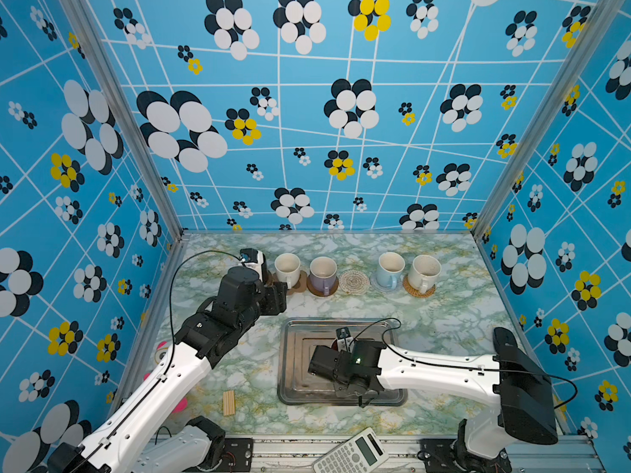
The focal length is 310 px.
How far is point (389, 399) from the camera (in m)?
0.837
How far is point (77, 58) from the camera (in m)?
0.739
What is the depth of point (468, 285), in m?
1.071
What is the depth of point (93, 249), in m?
0.802
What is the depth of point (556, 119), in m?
0.872
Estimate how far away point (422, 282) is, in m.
0.977
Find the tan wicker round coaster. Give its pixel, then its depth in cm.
(406, 286), 106.3 cm
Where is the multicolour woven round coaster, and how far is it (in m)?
(352, 282), 1.073 m
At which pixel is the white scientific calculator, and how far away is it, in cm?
(357, 456), 73.9 cm
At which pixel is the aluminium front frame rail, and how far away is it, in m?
(284, 471), 0.738 m
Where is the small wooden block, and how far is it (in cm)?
(228, 397), 82.7 cm
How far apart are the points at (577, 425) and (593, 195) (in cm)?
58.5
